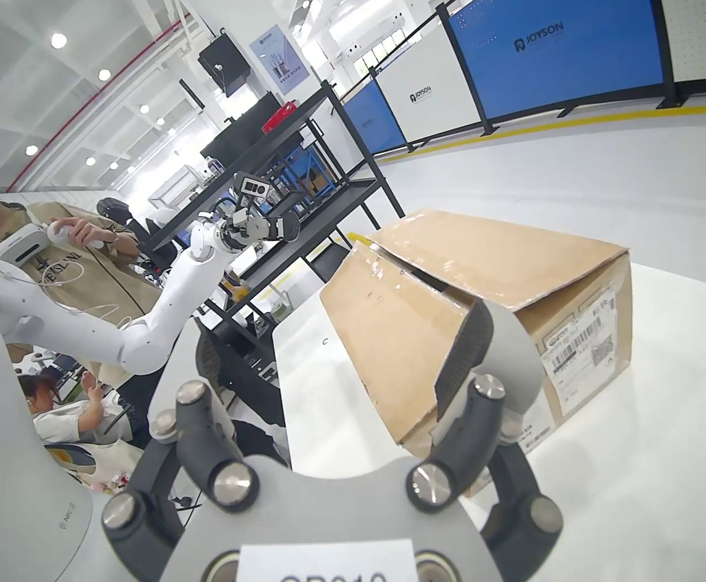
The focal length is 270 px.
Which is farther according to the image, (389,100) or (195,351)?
(389,100)

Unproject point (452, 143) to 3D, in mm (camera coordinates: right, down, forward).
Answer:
(1205, -1701, 3070)

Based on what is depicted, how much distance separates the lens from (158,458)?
6.9 cm

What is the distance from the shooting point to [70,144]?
373.1 centimetres

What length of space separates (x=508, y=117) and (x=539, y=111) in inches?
11.33

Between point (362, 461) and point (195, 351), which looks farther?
point (362, 461)

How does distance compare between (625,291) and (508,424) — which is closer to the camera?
(508,424)

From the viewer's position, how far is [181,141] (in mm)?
4412

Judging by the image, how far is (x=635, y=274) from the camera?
322 mm

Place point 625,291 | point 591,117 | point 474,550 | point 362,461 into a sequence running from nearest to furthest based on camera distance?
point 474,550
point 625,291
point 362,461
point 591,117

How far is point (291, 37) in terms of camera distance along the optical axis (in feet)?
9.897

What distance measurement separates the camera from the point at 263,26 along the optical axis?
291.5 centimetres

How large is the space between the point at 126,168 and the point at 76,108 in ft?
3.492

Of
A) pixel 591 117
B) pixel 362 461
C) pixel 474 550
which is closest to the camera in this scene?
pixel 474 550

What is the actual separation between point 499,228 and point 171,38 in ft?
18.734

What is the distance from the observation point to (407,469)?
0.062m

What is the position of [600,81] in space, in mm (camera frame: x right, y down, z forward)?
(1641, -1355, 1559)

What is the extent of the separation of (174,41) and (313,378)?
5.617 metres

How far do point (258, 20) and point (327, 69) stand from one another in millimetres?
1703

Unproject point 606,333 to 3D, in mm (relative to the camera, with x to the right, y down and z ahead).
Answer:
(227, 40, 225)

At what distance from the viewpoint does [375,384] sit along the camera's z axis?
9.96 inches

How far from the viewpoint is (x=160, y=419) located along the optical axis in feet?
0.244
